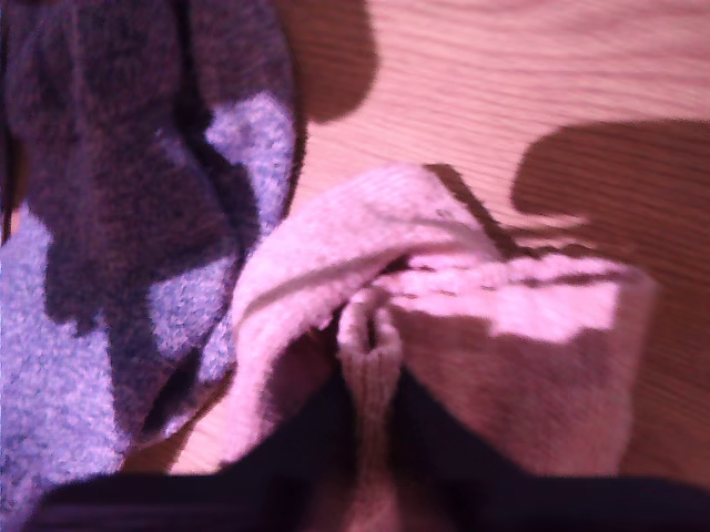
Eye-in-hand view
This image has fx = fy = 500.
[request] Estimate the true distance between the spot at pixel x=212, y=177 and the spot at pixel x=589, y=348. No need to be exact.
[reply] 128 mm
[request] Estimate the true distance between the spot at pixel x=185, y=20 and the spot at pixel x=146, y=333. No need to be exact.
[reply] 100 mm
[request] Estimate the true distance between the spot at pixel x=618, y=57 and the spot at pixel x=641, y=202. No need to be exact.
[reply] 46 mm
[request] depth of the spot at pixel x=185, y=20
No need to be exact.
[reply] 156 mm
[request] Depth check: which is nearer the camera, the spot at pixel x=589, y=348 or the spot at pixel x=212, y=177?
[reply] The spot at pixel x=589, y=348
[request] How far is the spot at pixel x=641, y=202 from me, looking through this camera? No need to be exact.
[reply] 156 mm
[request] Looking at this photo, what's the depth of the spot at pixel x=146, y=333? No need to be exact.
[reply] 166 mm
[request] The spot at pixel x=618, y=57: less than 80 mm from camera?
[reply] No
